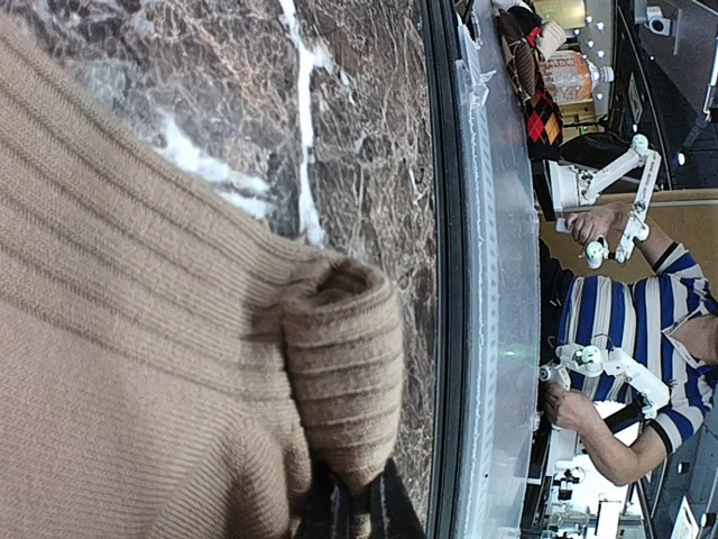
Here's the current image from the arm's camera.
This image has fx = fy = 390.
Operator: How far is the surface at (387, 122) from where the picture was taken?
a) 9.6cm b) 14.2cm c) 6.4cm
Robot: b
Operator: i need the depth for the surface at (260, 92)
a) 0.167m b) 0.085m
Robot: b
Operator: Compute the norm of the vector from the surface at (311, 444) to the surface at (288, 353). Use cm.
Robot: 2.1cm
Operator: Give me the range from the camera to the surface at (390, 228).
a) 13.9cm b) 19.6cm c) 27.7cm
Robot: a
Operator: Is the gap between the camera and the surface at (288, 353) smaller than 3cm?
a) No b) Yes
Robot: a
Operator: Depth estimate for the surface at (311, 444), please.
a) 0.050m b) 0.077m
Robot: b
